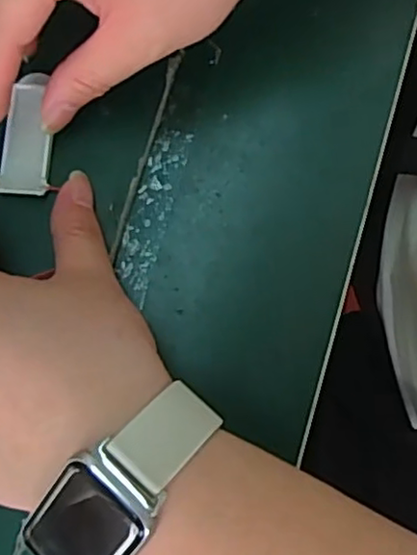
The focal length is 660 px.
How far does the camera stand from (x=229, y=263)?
284 mm

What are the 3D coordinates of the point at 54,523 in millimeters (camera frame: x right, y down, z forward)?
(-46, 73, 197)

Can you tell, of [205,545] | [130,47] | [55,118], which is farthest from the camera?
[55,118]

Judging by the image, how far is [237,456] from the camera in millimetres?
207

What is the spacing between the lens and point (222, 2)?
9.65 inches

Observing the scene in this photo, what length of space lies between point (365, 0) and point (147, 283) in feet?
0.541

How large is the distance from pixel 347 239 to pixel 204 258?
0.062 m

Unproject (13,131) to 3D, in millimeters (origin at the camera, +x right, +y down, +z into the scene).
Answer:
(-86, -65, 288)

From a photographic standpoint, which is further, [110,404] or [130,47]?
[130,47]

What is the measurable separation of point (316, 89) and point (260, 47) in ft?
0.105

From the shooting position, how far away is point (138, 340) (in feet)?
0.722

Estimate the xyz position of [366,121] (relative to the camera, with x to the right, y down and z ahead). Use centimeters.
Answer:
(7.1, -7.0, 29.6)

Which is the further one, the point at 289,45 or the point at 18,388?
the point at 289,45

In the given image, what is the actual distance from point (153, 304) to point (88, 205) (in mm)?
50

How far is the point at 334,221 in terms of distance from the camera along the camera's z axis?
0.944 ft

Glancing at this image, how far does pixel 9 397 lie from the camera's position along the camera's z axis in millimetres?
207

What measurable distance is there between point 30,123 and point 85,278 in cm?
8.8

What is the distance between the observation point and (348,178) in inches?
11.51

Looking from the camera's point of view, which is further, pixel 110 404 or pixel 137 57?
pixel 137 57

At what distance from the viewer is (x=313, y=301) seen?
11.11 inches

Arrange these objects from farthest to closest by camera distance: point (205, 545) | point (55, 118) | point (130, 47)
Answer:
point (55, 118) → point (130, 47) → point (205, 545)

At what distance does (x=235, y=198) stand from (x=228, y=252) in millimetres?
25

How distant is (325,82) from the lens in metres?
0.299
